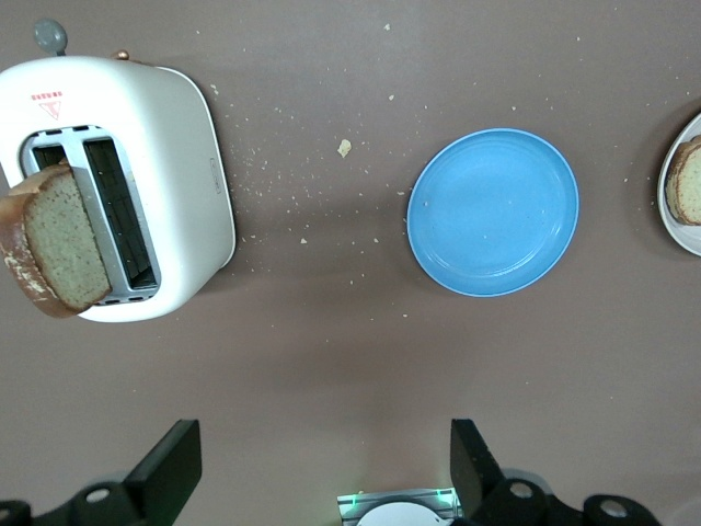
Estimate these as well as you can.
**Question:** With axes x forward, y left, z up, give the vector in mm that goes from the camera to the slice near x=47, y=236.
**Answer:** (303, 221, 23)

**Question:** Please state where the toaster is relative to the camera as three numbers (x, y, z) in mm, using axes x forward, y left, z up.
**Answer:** (327, 175, 111)

